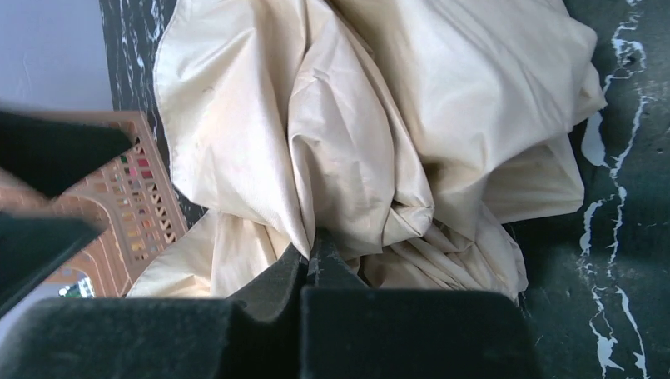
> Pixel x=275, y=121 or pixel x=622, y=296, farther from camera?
Pixel x=622, y=296
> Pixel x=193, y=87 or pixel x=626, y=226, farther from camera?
Pixel x=626, y=226
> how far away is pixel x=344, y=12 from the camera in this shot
Approximately 12.4 cm
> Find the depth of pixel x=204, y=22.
Approximately 13.2 cm
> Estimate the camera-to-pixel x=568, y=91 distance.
Approximately 11.5 cm
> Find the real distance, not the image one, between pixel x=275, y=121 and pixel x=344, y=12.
Approximately 4.5 cm
